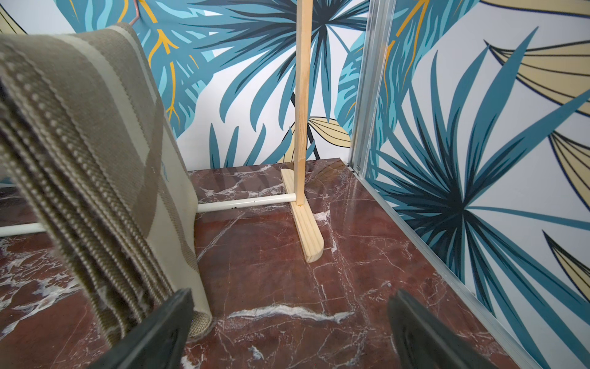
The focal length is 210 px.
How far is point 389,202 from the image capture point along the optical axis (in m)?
0.458

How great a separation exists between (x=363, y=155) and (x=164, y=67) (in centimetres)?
46.5

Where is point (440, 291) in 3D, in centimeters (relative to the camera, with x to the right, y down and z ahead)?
(17.3, 11.8, 23.7)

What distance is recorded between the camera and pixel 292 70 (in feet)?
1.438

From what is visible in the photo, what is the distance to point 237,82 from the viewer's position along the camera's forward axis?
0.428m

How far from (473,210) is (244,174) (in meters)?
0.395

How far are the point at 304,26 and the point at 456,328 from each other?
1.102 ft

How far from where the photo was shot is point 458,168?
0.288 m

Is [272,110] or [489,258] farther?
[272,110]

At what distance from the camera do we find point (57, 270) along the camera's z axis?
0.261 m

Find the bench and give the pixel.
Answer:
(351, 204)

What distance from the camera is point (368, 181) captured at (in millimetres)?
533

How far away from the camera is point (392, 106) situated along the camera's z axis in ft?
1.352

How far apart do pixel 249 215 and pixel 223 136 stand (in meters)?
0.210

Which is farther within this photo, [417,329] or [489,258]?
[489,258]

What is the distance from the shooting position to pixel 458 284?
0.960 feet

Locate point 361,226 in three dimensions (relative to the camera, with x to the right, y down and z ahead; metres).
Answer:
(0.112, 0.066, 0.325)

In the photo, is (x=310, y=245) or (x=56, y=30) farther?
(x=56, y=30)
